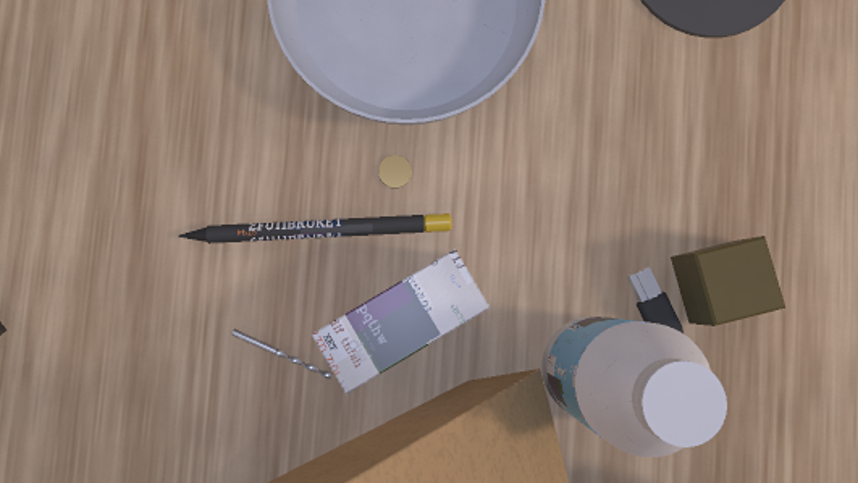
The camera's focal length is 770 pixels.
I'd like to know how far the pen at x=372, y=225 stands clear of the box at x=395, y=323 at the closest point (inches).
~0.5 inches

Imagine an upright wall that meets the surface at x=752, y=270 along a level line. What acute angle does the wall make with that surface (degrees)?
~90 degrees

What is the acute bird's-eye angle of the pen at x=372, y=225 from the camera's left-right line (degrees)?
~3 degrees

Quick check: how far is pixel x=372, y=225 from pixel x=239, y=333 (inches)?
~3.5 inches

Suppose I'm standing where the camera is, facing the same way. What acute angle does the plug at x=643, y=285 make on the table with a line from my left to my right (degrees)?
~65 degrees

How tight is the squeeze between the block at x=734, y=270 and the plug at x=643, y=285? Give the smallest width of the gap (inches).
~0.2 inches

